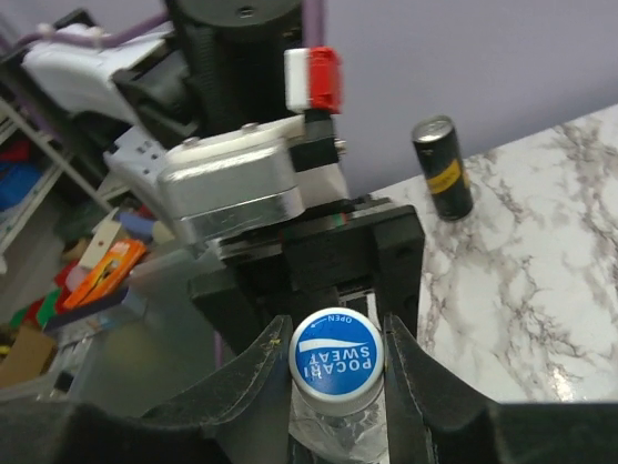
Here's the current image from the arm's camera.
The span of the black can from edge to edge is 5.1 cm.
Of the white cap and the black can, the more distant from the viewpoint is the black can.
